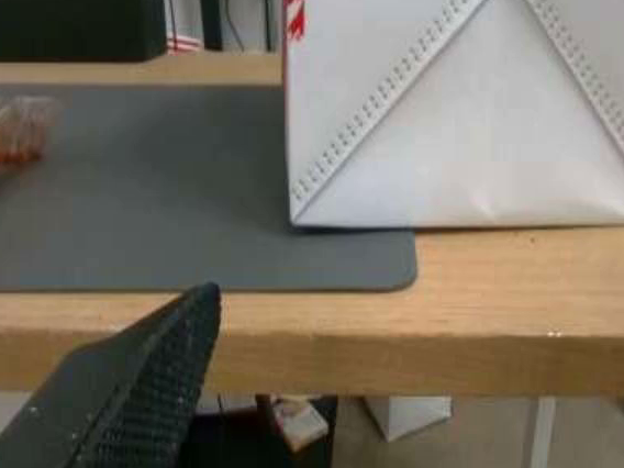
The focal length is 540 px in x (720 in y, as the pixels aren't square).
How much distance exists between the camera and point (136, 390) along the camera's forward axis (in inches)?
3.57

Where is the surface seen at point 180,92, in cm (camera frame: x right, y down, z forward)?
(-12.6, -10.5, 56.1)

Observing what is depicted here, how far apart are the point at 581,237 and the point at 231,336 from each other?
0.543 feet

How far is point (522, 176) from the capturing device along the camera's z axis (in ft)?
0.805

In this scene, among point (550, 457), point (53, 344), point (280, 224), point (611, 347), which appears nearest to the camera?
point (611, 347)

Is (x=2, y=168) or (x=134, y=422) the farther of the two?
(x=2, y=168)

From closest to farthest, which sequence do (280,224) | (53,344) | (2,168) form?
(53,344), (280,224), (2,168)

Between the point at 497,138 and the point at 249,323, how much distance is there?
0.442ft

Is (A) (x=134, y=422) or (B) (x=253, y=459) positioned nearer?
(A) (x=134, y=422)

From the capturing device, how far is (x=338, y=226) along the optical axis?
257mm

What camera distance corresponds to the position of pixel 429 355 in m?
0.174

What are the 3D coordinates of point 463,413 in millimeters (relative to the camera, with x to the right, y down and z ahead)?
(412, 364, 1374)

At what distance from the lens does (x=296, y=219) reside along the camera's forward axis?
25.1 centimetres

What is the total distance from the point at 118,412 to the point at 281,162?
0.272 m

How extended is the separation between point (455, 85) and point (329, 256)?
83mm

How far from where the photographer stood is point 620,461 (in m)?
1.185

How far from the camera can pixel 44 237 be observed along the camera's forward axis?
0.868 ft

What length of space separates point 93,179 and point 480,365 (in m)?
0.253

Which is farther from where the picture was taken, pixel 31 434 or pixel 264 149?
pixel 264 149

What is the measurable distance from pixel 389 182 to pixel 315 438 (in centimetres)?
104.8

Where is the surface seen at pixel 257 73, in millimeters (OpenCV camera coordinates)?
(-61, -145, 667)

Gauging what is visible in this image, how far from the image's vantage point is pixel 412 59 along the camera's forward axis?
0.238 metres

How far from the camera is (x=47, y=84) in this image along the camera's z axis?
0.619 metres
